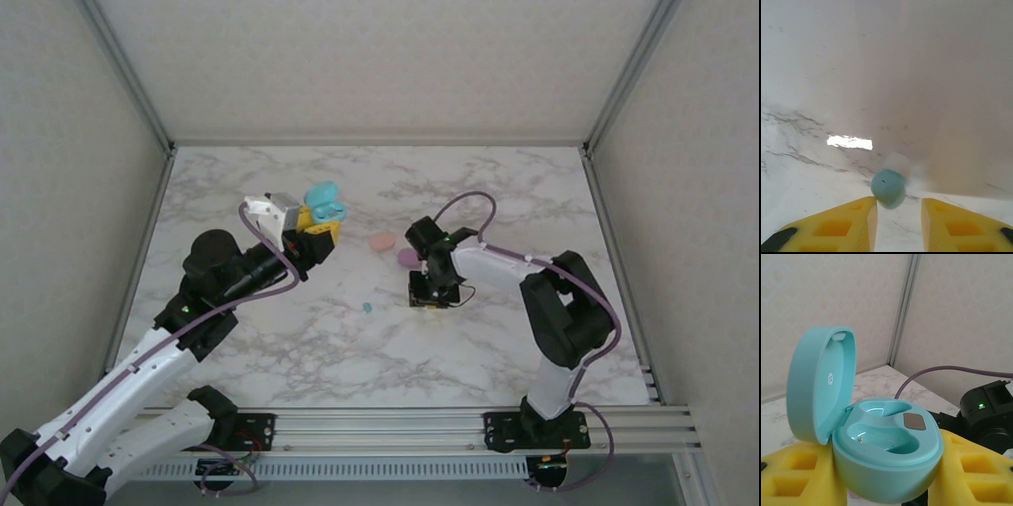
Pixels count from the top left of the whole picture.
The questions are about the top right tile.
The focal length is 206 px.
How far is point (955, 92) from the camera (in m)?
0.080
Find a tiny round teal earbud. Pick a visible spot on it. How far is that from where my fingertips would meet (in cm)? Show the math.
Where the fingertips would meet: at (901, 203), depth ≈ 9.4 cm
Tiny round teal earbud: at (888, 188), depth ≈ 9.6 cm
Forward = object depth - fingertip depth = 9.6 - 9.4 = 0.2 cm
Right of the fingertips ≈ -0.6 cm
Down from the fingertips ≈ -0.7 cm
Total distance = √(forward² + right² + down²) = √(0.2² + (-0.6)² + (-0.7)²) = 0.9 cm
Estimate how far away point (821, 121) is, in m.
0.097
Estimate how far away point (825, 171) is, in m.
0.110
